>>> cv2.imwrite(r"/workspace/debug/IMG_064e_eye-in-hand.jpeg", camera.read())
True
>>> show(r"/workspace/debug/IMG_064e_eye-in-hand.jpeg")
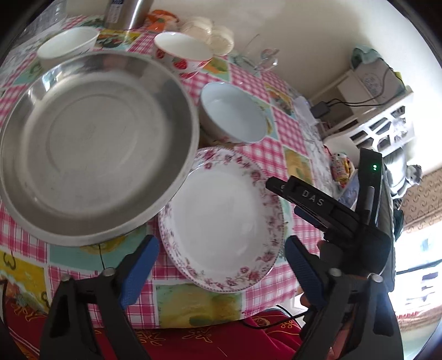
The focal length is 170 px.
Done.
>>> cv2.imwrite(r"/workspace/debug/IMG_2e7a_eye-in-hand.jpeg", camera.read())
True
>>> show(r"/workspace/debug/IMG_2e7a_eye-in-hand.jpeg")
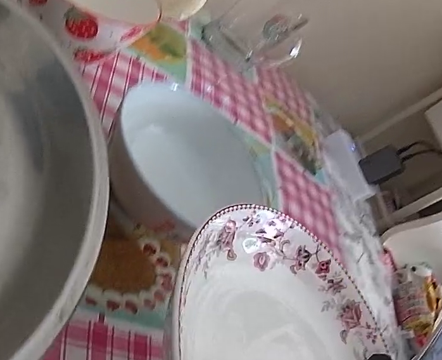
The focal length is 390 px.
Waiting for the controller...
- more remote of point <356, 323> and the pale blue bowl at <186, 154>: pale blue bowl at <186, 154>
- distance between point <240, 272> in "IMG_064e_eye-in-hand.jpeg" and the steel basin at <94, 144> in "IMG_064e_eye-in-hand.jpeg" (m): 0.229
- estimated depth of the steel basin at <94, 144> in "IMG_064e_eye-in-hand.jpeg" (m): 0.134
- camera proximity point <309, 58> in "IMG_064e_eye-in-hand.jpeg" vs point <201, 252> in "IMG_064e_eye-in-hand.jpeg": point <201, 252> in "IMG_064e_eye-in-hand.jpeg"
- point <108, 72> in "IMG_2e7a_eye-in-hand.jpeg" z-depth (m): 0.309
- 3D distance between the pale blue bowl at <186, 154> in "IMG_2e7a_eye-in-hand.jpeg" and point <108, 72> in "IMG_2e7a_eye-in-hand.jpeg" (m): 0.105
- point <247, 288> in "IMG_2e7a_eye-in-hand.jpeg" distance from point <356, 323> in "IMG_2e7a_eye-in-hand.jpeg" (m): 0.085
